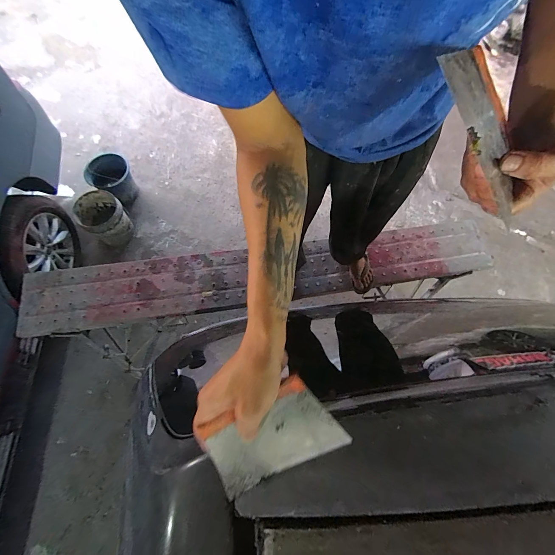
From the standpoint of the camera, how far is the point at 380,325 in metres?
1.356

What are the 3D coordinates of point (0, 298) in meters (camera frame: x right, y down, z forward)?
(-1.427, 0.108, 1.508)

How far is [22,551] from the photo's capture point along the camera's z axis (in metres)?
1.490

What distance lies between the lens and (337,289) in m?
1.255

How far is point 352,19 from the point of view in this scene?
0.201 m

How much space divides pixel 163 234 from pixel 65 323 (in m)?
1.295

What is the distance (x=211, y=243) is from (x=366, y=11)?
2.135m

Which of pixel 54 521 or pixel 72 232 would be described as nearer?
pixel 54 521

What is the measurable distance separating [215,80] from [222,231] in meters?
2.101

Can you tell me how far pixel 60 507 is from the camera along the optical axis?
1.610 meters

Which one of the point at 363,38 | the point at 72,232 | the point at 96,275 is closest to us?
the point at 363,38

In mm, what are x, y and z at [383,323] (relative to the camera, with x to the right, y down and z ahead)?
(491, 215, 1355)

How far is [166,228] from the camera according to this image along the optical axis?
2.298 meters

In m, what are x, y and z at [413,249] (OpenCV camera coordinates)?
(0.623, -0.129, 1.342)

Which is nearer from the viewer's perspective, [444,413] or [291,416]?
[291,416]

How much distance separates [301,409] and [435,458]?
173 millimetres

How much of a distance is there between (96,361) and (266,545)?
6.750ft

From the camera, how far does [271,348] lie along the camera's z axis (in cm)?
28.4

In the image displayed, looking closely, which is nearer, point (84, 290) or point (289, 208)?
point (289, 208)

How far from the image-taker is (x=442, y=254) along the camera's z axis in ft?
4.422

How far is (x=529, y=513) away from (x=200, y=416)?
37.1 centimetres

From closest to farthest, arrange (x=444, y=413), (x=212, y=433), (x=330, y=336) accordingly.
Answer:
(x=212, y=433) < (x=444, y=413) < (x=330, y=336)

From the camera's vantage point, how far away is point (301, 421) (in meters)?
0.310
